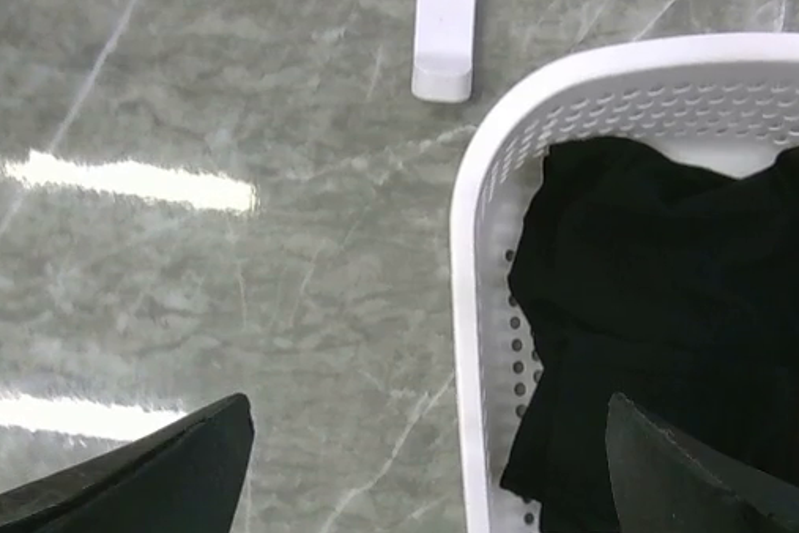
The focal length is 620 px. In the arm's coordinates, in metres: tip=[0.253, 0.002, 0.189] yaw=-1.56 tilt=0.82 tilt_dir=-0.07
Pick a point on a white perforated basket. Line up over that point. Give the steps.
White perforated basket: pixel (475, 354)
Going straight down, the gripper lands at: (413, 347)
Error right in the picture ~ 0.023 m
Error up in the picture ~ 0.005 m
Picture right, in the arm's axes = (cos(yaw), sin(yaw)) = (cos(-1.56), sin(-1.56)) = (0.011, -1.000)
Picture up, in the arm's axes = (-sin(yaw), cos(yaw)) = (1.000, 0.011)
Move = error right * picture right + error up * picture up = 0.023 * (0.011, -1.000) + 0.005 * (1.000, 0.011) = (0.005, -0.023) m
New position = tip + move = (0.253, 0.002) + (0.005, -0.023) = (0.258, -0.021) m
Distance to move = sqrt(0.005**2 + (-0.023)**2) = 0.024 m
Lined up before moving (within 0.02 m)? 0.024 >= 0.02, so no
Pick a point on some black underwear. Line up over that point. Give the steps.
Black underwear: pixel (719, 322)
Going straight down, the gripper lands at: (413, 347)
Error right in the picture ~ 0.155 m
Error up in the picture ~ 0.013 m
Picture right, in the arm's axes = (cos(yaw), sin(yaw)) = (cos(-1.56), sin(-1.56)) = (0.011, -1.000)
Picture up, in the arm's axes = (-sin(yaw), cos(yaw)) = (1.000, 0.011)
Move = error right * picture right + error up * picture up = 0.155 * (0.011, -1.000) + 0.013 * (1.000, 0.011) = (0.015, -0.155) m
New position = tip + move = (0.253, 0.002) + (0.015, -0.155) = (0.268, -0.153) m
Distance to move = sqrt(0.015**2 + (-0.155)**2) = 0.156 m
Lined up before moving (within 0.02 m)? 0.156 >= 0.02, so no
